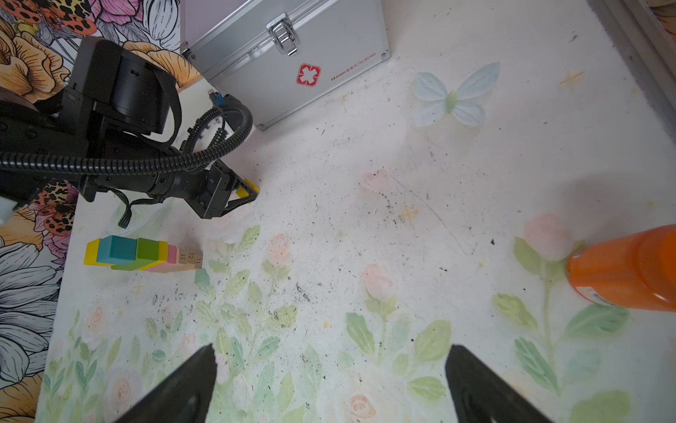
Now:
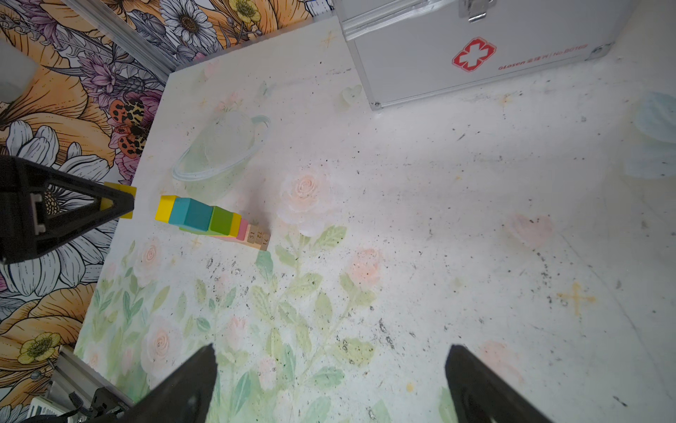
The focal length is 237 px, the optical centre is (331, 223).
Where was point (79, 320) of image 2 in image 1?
[30, 416]
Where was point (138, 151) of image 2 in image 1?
[68, 228]
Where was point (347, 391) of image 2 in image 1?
[284, 350]
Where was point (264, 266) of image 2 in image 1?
[202, 281]
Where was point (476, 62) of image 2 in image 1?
[314, 79]
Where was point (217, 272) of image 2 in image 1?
[163, 304]
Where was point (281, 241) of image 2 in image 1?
[212, 255]
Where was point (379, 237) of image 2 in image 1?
[284, 222]
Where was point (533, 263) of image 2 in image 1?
[381, 202]
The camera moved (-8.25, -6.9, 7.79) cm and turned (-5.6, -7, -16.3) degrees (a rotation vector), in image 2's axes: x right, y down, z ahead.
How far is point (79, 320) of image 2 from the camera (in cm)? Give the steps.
In image 1: (30, 416)
Lens distortion: small, but non-square pixels can throw off triangulation
Depth ≈ 58.2 cm
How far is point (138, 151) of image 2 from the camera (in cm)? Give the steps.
In image 1: (68, 228)
Lens distortion: small
Without the rotation = (68, 228) rotated by (5.6, 7, 16.3) degrees = (132, 143)
Disparity in y = 143 - 151 = -8 px, too small to triangulate
Depth ≈ 67.1 cm
